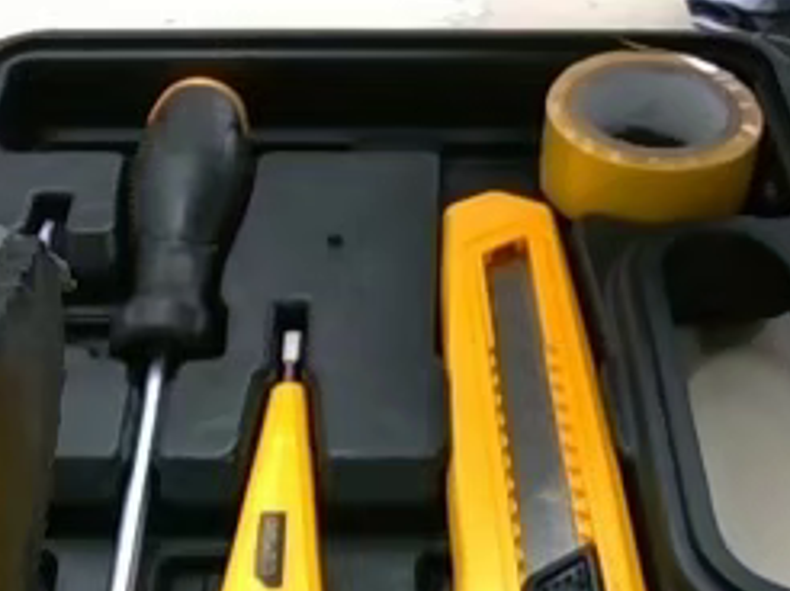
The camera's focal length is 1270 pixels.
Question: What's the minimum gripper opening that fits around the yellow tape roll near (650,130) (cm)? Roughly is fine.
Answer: I'd put it at 4 centimeters.

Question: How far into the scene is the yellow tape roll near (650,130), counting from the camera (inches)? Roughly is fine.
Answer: 10 inches.

